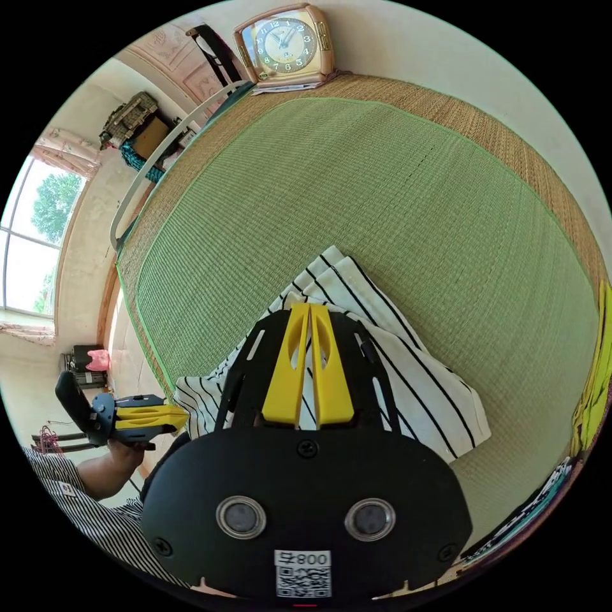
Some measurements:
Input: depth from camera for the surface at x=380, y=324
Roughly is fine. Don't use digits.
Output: Seven inches.
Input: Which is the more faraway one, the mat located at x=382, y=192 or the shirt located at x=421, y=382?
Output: The mat.
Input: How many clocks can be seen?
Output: Just one
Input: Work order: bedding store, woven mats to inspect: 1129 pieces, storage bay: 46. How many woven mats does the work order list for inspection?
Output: The work order lists 1129 pieces for inspection.
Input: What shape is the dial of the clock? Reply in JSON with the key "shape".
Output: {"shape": "round"}
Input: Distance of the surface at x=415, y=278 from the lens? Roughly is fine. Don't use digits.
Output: Seven inches.
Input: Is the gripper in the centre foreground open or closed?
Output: Closed, or nearly so
